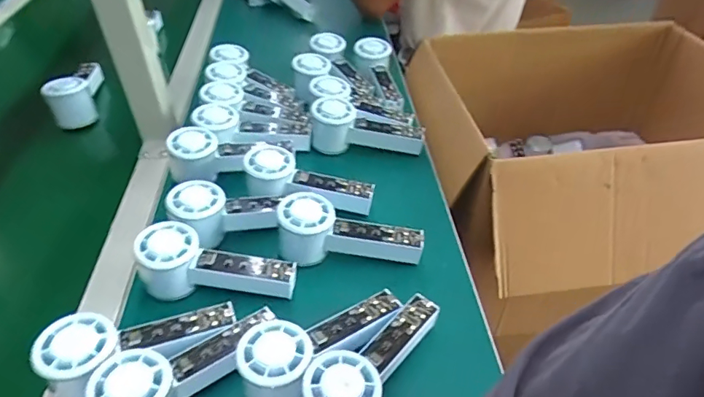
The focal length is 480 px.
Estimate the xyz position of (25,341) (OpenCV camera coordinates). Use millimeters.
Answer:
(-580, 253, 847)

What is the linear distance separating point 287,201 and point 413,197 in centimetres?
23.3

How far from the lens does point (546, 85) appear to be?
3.739 feet

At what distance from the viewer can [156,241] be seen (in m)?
0.448

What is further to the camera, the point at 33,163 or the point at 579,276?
the point at 33,163

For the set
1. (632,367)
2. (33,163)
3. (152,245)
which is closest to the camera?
(632,367)

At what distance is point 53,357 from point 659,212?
2.273 feet

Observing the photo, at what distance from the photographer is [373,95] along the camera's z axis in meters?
0.704

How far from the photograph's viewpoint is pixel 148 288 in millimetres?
466

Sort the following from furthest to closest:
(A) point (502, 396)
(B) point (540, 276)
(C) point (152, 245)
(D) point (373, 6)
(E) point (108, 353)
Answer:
(D) point (373, 6) → (B) point (540, 276) → (C) point (152, 245) → (E) point (108, 353) → (A) point (502, 396)

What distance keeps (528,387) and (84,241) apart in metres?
0.779

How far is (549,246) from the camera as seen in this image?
0.640 m

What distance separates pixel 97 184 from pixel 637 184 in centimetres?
79.7

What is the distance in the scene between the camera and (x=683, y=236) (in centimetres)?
63.2

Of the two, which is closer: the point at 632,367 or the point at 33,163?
the point at 632,367

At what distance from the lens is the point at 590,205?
0.629m

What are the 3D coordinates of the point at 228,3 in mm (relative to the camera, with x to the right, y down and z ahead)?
(-273, -431, 1054)

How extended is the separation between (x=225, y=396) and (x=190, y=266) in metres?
0.125

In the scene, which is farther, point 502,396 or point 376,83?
point 376,83

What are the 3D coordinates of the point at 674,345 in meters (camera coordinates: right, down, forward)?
(0.127, 0.058, 0.187)

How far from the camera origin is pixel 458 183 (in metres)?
0.929

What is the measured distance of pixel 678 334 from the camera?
18.8cm

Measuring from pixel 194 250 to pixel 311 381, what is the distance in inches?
7.13
